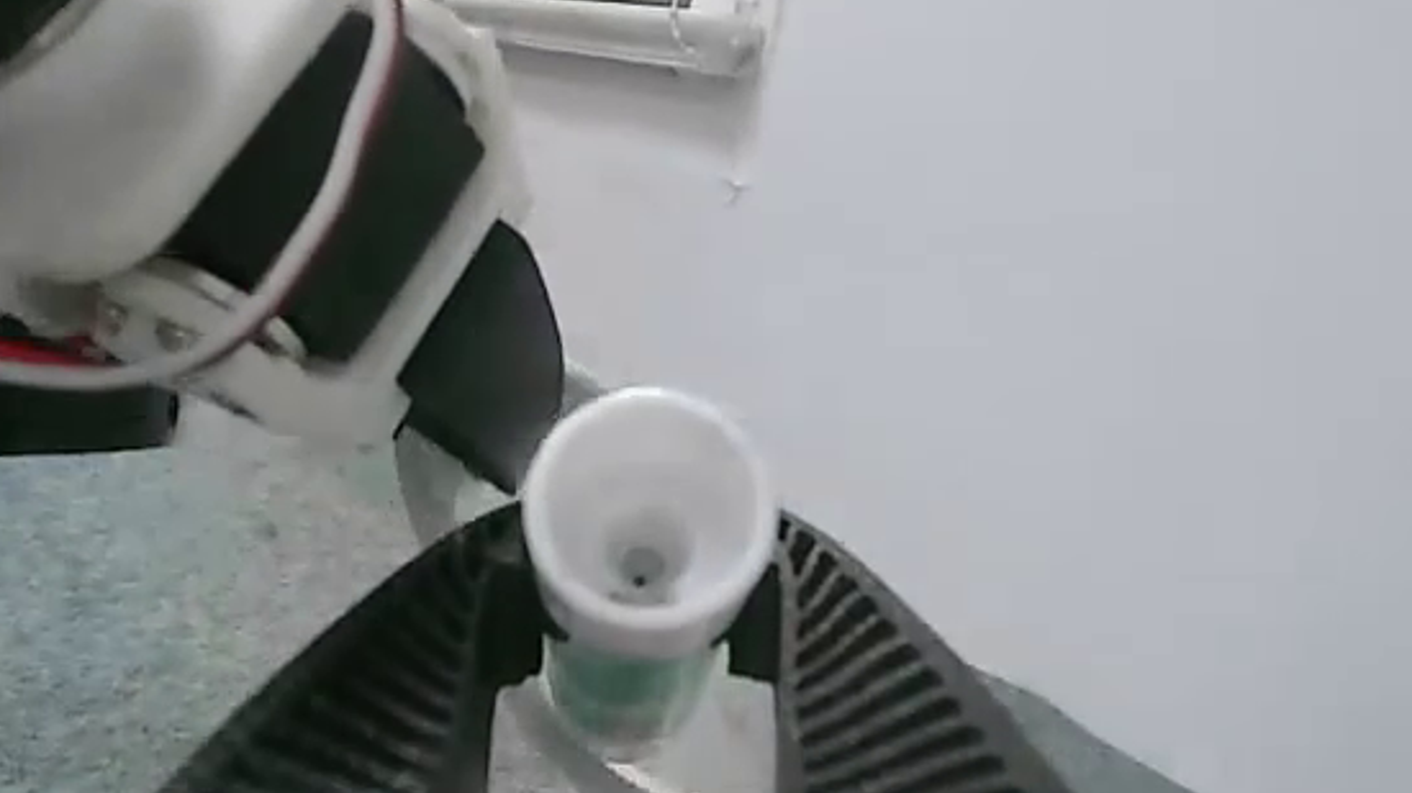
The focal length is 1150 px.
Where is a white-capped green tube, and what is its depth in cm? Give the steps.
Pixel: (637, 514)
Endpoints: (537, 584), (774, 554)
Size in the image = √((774 - 537)² + (584 - 554)²) = 239 px
True size ≈ 2.3 cm
Depth = focal length · true size / size in the image = 1150 · 2.3 / 239 = 11.1 cm
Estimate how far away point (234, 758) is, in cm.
8.5
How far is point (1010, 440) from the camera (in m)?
0.524
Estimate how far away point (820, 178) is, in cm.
61.2
